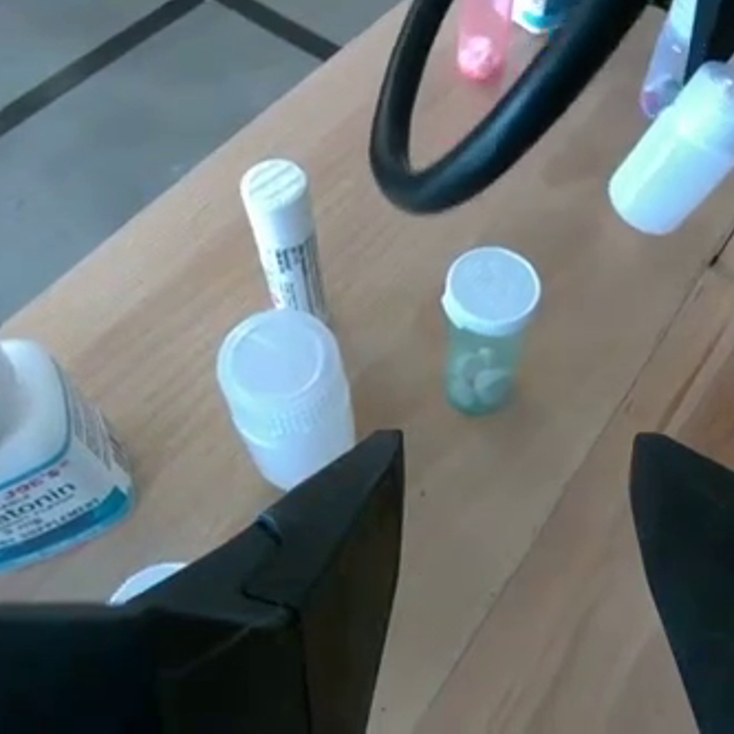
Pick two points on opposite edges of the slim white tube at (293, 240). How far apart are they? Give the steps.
True size ≈ 1.7 cm
Edges: (257, 246), (316, 237)
Size in pixels = √((316 − 257)² + (246 − 237)²) = 60 px
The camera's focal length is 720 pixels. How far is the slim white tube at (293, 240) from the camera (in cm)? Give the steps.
Depth = focal length × true size ÷ size in pixels = 720 × 1.7 ÷ 60 = 20.4 cm
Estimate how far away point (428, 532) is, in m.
0.225
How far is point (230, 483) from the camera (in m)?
0.230
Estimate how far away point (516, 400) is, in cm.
25.1
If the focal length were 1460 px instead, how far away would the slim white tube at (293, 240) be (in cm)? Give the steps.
Depth = focal length × true size ÷ size in pixels = 1460 × 1.7 ÷ 60 = 41.4 cm
